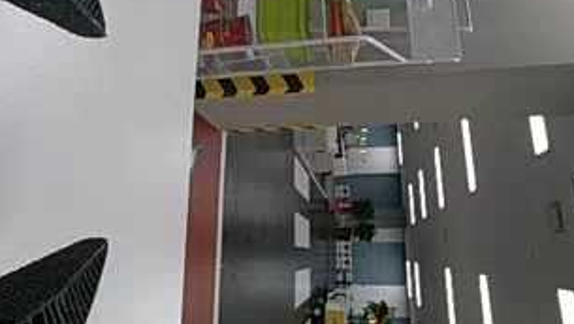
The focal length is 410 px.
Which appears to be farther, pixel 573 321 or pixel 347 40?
pixel 573 321

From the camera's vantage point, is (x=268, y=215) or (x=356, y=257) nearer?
(x=268, y=215)

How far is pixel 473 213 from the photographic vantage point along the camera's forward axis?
20.832 feet

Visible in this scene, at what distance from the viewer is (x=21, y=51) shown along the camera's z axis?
10.03 inches

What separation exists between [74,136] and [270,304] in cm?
465.8

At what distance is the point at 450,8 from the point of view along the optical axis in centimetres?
172.6

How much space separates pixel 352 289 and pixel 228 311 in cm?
799.0

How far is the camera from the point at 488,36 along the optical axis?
2.101m

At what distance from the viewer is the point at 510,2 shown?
211.3cm

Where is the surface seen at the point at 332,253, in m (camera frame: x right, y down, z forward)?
(1.154, 2.356, 10.844)

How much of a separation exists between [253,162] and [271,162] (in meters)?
0.947

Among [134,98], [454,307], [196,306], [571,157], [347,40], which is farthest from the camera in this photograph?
[454,307]

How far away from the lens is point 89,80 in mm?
323

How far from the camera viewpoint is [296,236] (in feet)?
22.228

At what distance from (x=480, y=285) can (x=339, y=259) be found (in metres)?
5.025

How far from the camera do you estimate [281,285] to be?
538.7 cm

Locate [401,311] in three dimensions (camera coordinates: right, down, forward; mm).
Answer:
(2784, 3640, 10331)

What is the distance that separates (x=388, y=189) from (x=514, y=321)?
6.090m

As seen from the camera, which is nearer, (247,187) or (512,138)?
(247,187)

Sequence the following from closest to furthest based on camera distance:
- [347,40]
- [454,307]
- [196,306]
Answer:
[347,40]
[196,306]
[454,307]

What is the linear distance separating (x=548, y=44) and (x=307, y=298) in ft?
21.786

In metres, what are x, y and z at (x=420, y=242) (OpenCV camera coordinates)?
(3.038, 1.815, 9.606)

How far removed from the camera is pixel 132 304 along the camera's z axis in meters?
0.384
